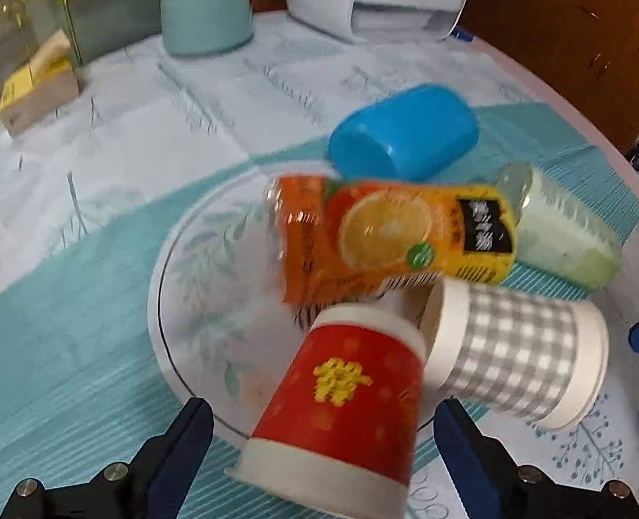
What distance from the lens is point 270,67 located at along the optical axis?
0.335m

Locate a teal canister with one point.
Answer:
[205,10]

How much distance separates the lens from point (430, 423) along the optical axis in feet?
0.507

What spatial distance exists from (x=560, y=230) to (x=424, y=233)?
0.345 feet

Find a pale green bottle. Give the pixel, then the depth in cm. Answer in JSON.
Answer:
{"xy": [560, 237], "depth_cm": 17.7}

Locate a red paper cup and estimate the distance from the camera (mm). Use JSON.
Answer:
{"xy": [343, 410], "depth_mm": 99}

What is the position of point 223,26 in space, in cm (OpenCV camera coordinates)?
(-10.9, -27.9, 32.5)

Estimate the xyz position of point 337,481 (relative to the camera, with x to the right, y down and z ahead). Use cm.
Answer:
(0.5, 6.3, 8.3)

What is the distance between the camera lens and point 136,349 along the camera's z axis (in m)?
0.160

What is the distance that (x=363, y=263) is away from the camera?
0.146 metres

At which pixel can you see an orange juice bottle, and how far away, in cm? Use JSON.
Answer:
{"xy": [388, 237], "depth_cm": 14.6}

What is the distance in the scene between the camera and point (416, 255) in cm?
15.1

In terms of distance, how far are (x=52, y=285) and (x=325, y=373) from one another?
0.618ft

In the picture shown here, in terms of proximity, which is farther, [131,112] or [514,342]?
[131,112]

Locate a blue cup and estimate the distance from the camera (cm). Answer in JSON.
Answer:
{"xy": [405, 132], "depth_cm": 19.8}

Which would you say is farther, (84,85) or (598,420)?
(84,85)

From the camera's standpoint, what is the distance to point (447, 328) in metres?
0.131

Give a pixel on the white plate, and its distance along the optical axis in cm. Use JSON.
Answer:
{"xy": [198, 282], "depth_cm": 18.5}

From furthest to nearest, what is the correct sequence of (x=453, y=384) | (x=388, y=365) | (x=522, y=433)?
(x=522, y=433), (x=453, y=384), (x=388, y=365)

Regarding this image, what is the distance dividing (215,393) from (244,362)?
0.070 ft

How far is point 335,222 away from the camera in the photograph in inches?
5.54

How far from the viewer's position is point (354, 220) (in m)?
0.143

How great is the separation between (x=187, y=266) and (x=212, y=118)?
0.502ft
